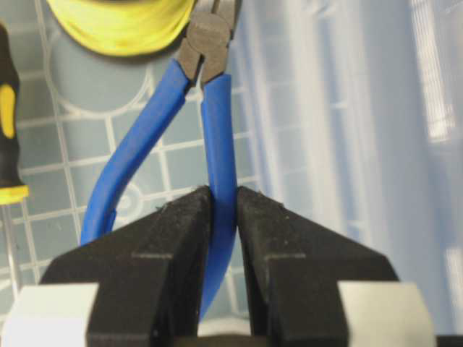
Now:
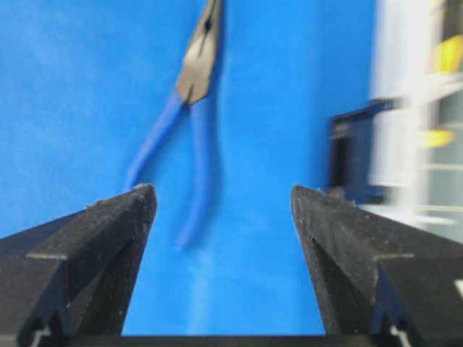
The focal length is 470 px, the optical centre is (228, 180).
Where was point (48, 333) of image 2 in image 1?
on the gripper
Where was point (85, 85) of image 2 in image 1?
out of view
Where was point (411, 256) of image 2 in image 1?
on the gripper
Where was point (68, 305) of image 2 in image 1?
on the gripper
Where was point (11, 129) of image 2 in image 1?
out of view
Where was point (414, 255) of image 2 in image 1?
on the gripper
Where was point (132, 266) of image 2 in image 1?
on the gripper
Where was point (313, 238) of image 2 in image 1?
on the gripper
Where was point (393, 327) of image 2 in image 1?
on the gripper
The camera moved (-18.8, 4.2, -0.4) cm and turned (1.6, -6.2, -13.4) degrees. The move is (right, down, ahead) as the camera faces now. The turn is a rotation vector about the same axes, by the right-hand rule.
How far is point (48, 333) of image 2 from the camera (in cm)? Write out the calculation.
In image 1: it moves with the camera, so can't triangulate
Depth ≈ 8.0 cm
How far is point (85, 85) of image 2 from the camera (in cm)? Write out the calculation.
In image 1: out of view, so can't triangulate
Depth ≈ 28.3 cm
